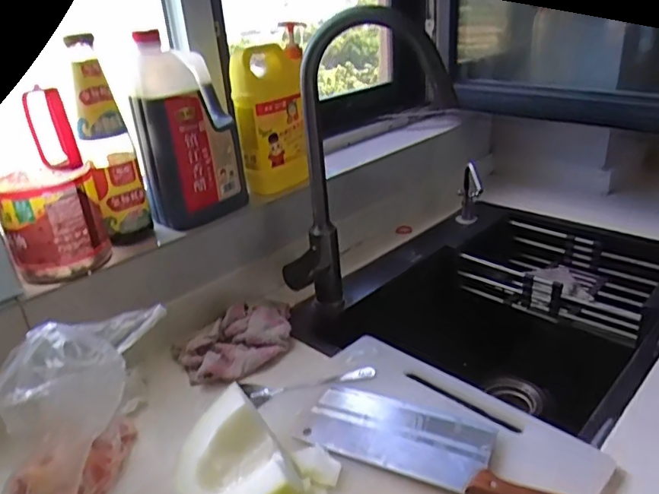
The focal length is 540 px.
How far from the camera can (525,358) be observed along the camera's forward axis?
3.386 ft

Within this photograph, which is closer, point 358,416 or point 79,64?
point 358,416

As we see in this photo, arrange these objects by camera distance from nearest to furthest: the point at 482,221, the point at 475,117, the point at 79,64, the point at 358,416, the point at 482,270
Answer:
the point at 358,416, the point at 79,64, the point at 482,270, the point at 482,221, the point at 475,117

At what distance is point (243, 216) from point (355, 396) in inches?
14.01

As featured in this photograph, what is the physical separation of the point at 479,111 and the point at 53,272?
946mm

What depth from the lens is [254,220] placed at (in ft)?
2.802

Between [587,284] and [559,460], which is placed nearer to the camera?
[559,460]

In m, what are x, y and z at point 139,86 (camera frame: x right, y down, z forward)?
(-0.249, -0.211, 0.705)

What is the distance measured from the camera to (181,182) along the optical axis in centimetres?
75.8

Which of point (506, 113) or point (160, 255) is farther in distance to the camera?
point (506, 113)

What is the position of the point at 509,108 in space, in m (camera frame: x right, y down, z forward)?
(0.381, -0.294, 1.135)

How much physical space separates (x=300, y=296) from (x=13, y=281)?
40.1cm

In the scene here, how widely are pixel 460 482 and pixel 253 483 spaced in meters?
0.189

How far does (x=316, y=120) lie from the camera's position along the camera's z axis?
71.8cm

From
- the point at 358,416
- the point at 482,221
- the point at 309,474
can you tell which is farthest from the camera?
the point at 482,221

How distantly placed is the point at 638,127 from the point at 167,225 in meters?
0.861

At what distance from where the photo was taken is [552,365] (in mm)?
1027

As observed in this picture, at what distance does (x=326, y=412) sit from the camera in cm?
59.8

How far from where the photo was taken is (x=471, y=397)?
614 mm

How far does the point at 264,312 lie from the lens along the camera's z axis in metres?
0.760

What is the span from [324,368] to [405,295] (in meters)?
0.388

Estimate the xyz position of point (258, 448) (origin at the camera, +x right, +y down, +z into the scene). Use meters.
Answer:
(-0.068, 0.192, 0.510)

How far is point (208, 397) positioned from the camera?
66.8 cm
